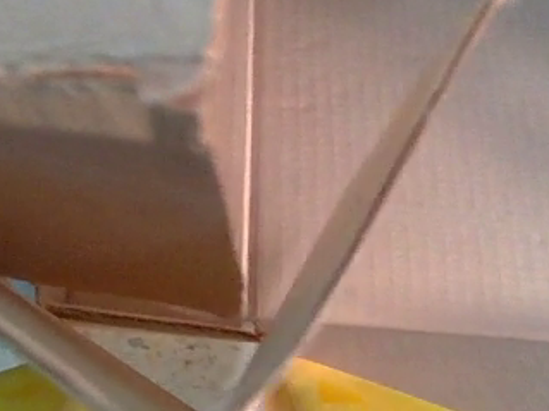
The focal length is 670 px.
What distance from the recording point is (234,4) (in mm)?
177

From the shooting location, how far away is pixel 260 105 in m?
0.17

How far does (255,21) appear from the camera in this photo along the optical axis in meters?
0.18

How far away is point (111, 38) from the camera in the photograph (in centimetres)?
4.4

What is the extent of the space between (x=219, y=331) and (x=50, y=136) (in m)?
0.10

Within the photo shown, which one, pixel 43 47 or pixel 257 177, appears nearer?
pixel 43 47

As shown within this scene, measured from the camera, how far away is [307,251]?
15.7 cm

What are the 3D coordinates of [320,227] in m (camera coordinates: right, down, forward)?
(0.010, 0.005, 0.160)

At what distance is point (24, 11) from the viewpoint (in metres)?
0.05

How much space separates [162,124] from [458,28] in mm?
157

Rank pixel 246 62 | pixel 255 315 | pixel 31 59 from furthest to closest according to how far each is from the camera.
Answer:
1. pixel 246 62
2. pixel 255 315
3. pixel 31 59

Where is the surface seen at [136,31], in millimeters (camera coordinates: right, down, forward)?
(-9, -12, 44)

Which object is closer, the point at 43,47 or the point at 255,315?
the point at 43,47

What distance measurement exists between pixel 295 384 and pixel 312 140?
9.2cm

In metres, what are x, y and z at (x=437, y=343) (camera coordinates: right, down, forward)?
(0.034, 0.029, 0.154)

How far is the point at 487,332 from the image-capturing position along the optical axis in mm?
157

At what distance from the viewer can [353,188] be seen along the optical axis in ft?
0.54

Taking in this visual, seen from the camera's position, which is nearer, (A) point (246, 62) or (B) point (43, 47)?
(B) point (43, 47)

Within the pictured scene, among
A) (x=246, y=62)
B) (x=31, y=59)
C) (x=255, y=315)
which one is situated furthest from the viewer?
(x=246, y=62)

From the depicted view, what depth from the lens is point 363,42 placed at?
0.18 metres

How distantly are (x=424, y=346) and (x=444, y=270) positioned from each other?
19mm

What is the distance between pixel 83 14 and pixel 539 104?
0.16m
